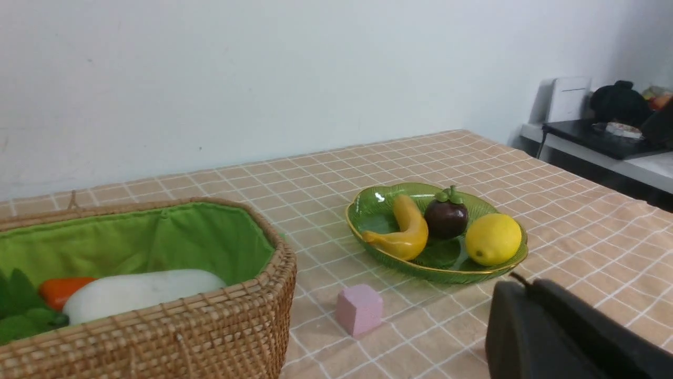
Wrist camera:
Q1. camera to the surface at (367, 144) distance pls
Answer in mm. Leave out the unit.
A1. 1072

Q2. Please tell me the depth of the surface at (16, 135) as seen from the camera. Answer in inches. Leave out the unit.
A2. 25.6

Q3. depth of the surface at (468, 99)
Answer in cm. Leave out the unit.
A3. 123.8

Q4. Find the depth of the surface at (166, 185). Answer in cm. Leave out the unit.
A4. 76.6

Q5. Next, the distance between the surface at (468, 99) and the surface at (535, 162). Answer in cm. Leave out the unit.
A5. 25.7

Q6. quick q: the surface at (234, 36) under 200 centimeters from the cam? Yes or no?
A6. yes

